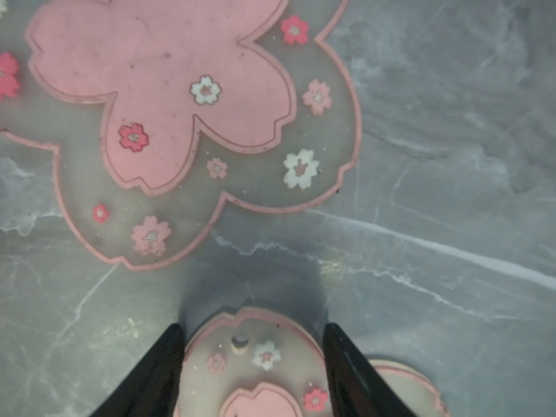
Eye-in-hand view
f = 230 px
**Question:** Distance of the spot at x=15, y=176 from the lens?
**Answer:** approx. 3.2in

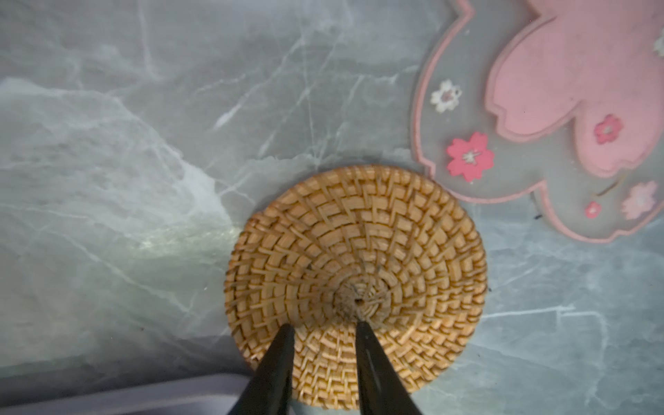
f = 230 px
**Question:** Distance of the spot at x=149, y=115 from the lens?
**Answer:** approx. 3.1in

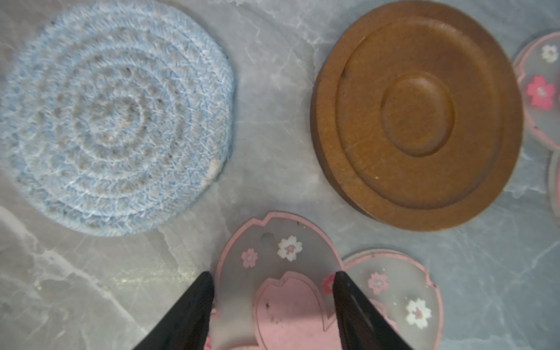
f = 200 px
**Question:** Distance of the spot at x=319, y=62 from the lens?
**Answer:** approx. 4.2in

